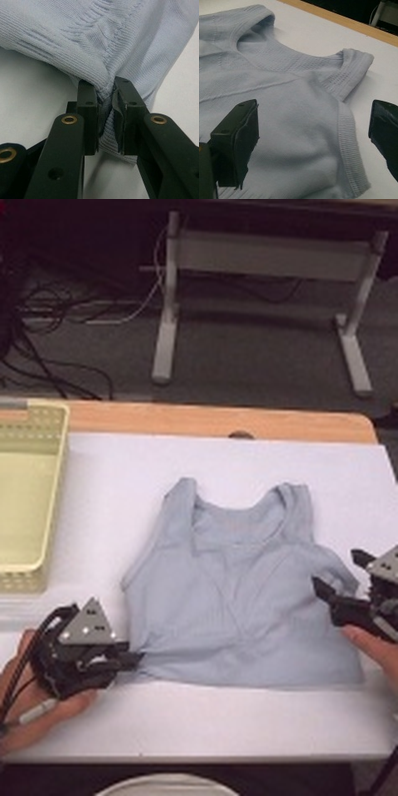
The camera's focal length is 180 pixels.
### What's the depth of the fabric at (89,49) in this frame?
10.4 centimetres

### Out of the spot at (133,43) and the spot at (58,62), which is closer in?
the spot at (58,62)

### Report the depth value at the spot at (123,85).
9.7 centimetres

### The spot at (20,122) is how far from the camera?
10.1 centimetres

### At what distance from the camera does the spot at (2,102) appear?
10.5 centimetres

